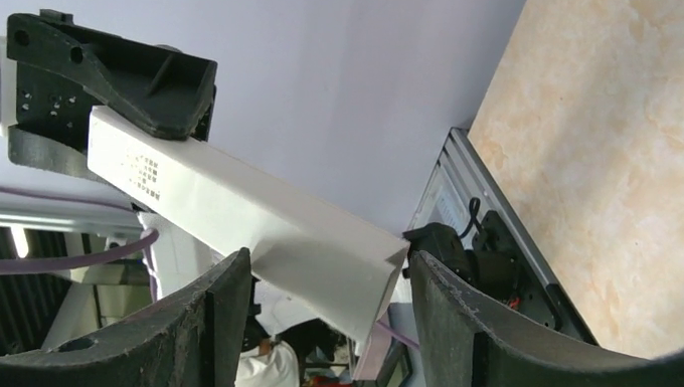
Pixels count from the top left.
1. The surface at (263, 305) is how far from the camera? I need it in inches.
It's 20.7 inches away.
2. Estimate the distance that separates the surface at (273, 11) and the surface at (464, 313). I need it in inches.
I'd say 24.5 inches.
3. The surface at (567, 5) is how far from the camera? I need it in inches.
Maybe 20.3 inches.
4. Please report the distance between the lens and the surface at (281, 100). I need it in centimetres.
71.4 centimetres from the camera.
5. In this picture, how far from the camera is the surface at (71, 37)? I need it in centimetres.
21.1 centimetres from the camera.
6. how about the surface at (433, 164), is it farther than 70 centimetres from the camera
Yes.
